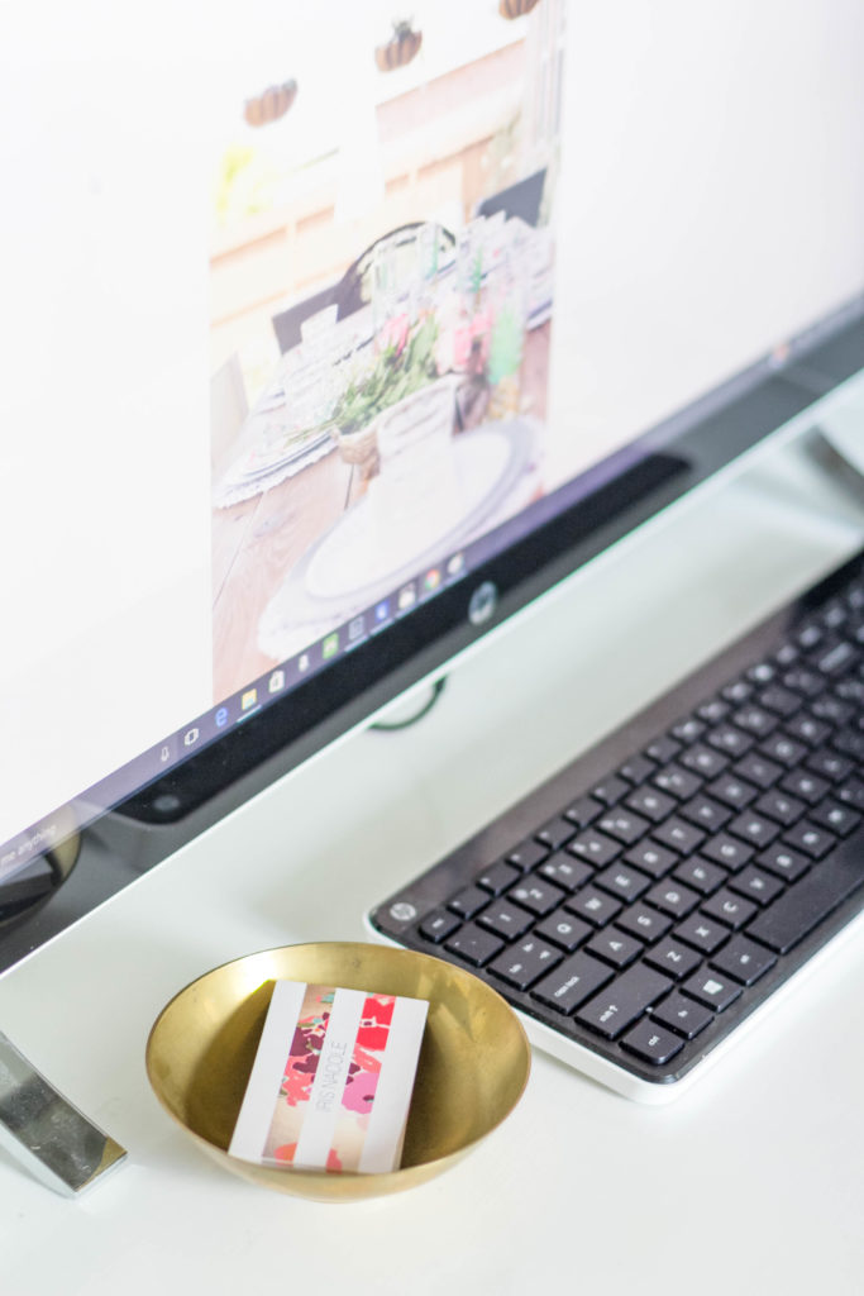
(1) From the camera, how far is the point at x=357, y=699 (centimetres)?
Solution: 100.1
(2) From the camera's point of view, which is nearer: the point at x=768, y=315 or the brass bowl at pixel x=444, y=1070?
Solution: brass bowl at pixel x=444, y=1070
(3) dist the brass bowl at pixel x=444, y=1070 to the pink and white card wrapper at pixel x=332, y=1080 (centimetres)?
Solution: 4.4
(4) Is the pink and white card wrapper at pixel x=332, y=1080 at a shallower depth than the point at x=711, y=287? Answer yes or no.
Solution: Yes.
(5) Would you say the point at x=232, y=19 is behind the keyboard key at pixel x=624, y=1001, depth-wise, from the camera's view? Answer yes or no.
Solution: No.
